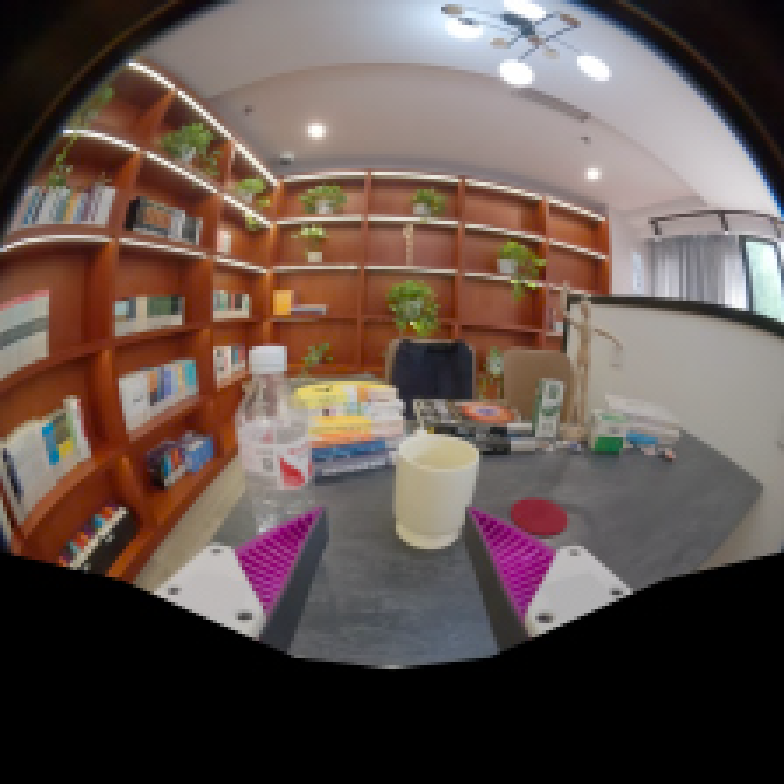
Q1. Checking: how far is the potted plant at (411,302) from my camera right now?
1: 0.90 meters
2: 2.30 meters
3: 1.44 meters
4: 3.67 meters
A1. 2

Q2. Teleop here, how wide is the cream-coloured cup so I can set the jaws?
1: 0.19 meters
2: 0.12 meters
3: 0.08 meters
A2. 3

